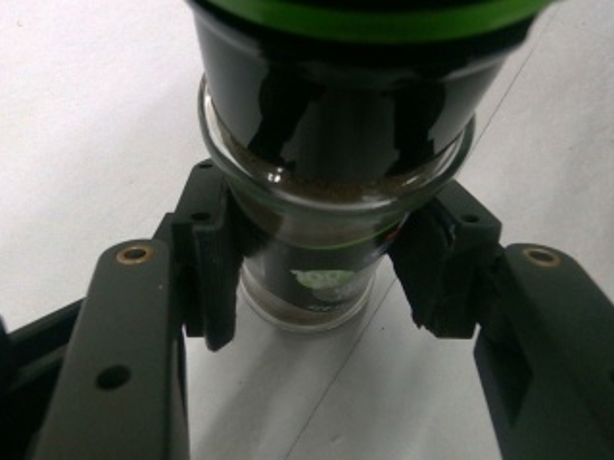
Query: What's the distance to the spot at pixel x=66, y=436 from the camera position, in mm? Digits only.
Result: 33
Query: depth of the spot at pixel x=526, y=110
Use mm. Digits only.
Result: 172
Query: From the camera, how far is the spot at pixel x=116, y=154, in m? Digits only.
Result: 0.150
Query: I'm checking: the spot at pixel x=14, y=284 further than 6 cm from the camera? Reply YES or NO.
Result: YES.
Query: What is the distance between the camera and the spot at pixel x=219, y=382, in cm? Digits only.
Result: 11.7
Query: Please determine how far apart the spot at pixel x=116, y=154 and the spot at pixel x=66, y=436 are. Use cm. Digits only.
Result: 13.6
